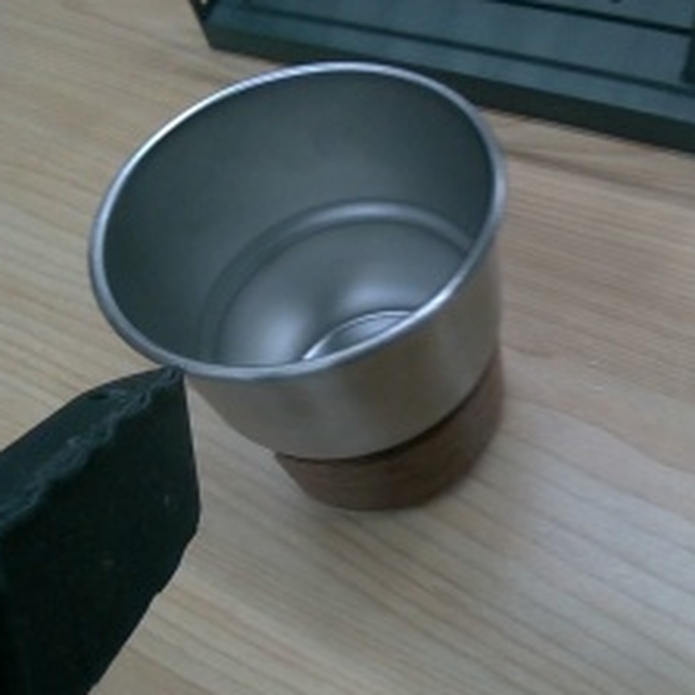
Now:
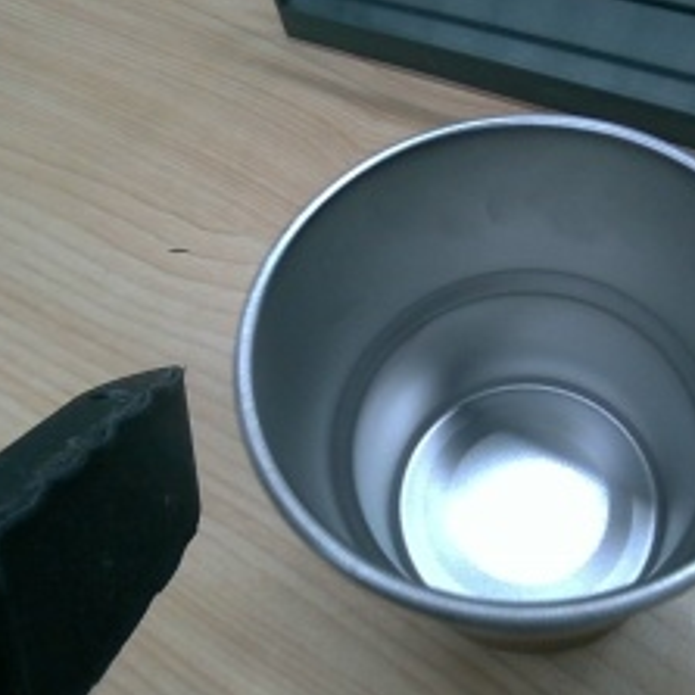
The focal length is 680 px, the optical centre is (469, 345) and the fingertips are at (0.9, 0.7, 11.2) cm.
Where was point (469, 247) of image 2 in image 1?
[306, 178]
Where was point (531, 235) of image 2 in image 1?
[352, 164]
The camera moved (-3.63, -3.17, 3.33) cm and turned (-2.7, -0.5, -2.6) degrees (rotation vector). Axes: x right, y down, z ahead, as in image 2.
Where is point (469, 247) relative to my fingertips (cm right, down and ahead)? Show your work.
Same point in image 1: (306, 178)
Lens distortion: small
Corrected for the turn = (306, 178) rotated by (2.7, 0.5, 2.6) degrees = (319, 137)
Parallax in x = 319 − 469 = -150 px
Pixels from centre = 319 − 469 = -150 px
Depth = (focal length × move right − pixels from centre × move ahead) / parallax = (680 × (-3.63) − (-150) × 3.33) / (-150) = (-2468.4 − (-499.5)) / (-150) = -1968.9 / (-150) = 13.1 cm
Right of the camera = (x − centre x) × depth / focal length = (469 − 469) × 13.1 / 680 = 0.0 cm
Down from the camera = (y − centre y) × depth / focal length = (247 − 345) × 13.1 / 680 = -1.9 cm
Offset = (right, down, depth) − fingertips = (0.0, -1.9, 13.1) − (0.9, 0.7, 11.2) = (-0.9, -2.6, 1.9) cm
Between the fingers? no
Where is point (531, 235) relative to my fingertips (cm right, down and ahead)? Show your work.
Same point in image 1: (352, 164)
Lens distortion: small
Corrected for the turn = (352, 164) rotated by (2.7, 0.5, 2.6) degrees = (366, 124)
Parallax in x = 366 − 531 = -165 px
Pixels from centre = 366 − 469 = -103 px
Depth = (focal length × move right − pixels from centre × move ahead) / parallax = (680 × (-3.63) − (-103) × 3.33) / (-165) = (-2468.4 − (-342.99)) / (-165) = -2125.41 / (-165) = 12.9 cm
Right of the camera = (x − centre x) × depth / focal length = (531 − 469) × 12.9 / 680 = 1.2 cm
Down from the camera = (y − centre y) × depth / focal length = (235 − 345) × 12.9 / 680 = -2.1 cm
Offset = (right, down, depth) − fingertips = (1.2, -2.1, 12.9) − (0.9, 0.7, 11.2) = (0.3, -2.8, 1.7) cm
Between the fingers? no
